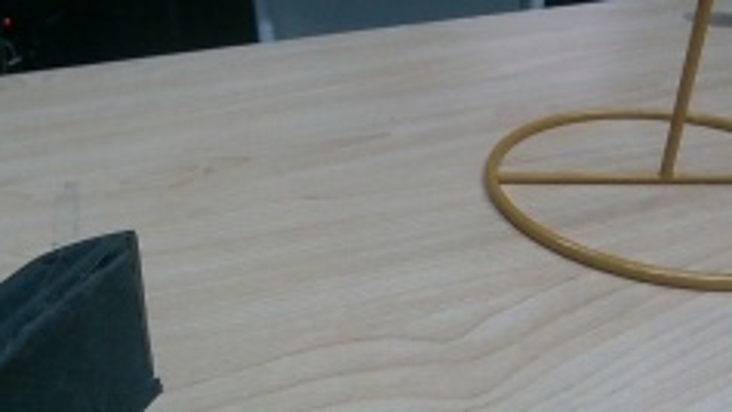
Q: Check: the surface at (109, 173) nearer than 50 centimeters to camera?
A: Yes.
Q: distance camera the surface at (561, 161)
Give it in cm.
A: 31.5 centimeters.
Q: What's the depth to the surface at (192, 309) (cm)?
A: 23.2 centimeters.
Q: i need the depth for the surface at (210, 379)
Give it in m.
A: 0.201 meters.
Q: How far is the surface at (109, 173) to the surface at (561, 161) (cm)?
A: 21.7 centimeters.
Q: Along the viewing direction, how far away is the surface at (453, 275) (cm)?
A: 24.1 centimeters.
